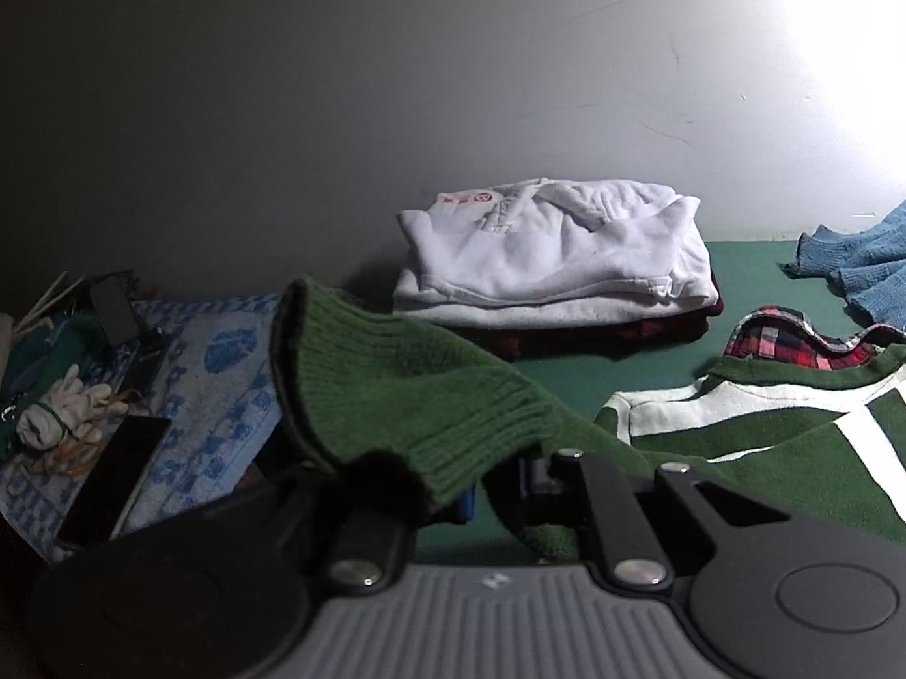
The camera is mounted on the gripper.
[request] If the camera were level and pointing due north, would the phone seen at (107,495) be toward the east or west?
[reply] west
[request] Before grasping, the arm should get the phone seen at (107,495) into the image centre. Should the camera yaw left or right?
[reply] left
